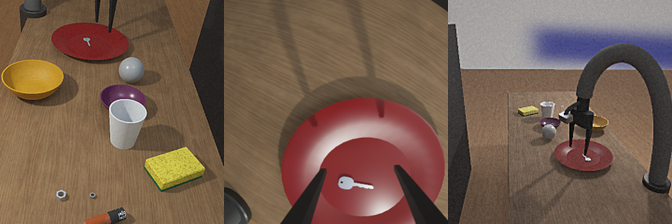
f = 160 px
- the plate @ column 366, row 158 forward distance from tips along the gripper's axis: 4.6 centimetres
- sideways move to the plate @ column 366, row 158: 0.9 centimetres to the right
